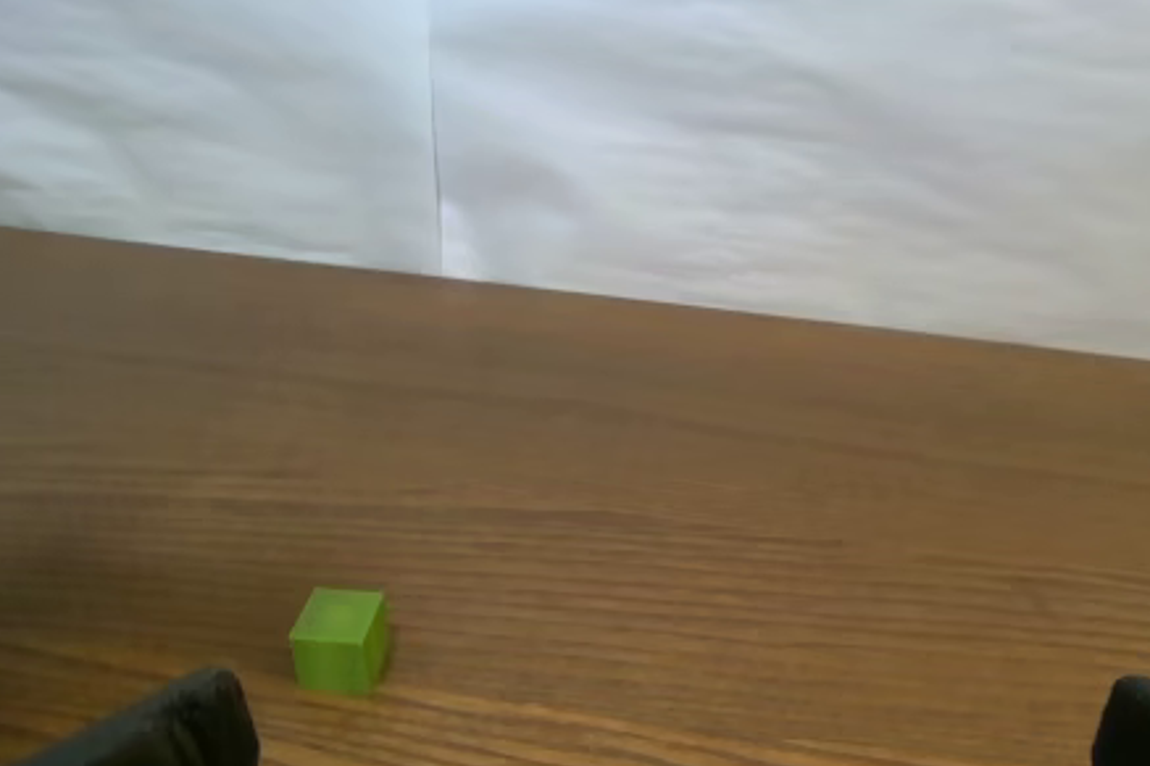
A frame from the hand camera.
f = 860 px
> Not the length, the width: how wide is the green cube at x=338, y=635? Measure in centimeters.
3.3
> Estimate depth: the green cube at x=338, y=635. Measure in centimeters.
30.7
